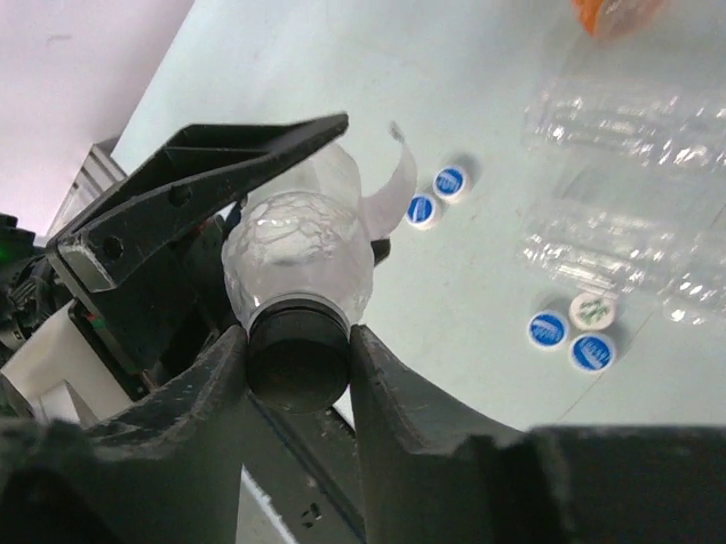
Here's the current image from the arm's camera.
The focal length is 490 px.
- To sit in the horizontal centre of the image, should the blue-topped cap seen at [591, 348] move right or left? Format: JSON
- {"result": "left"}
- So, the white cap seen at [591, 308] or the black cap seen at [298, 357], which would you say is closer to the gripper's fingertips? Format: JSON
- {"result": "black cap"}
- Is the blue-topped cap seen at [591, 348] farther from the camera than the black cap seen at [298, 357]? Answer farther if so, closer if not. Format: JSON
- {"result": "farther"}
